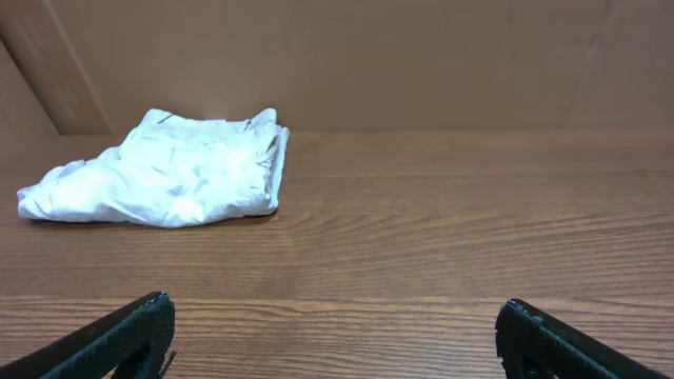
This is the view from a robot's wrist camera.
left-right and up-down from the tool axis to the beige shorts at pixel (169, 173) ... Left 20.7 cm, then down 9.3 cm
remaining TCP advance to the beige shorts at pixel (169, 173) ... 31.2 cm
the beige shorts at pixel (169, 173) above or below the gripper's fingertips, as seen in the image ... Above
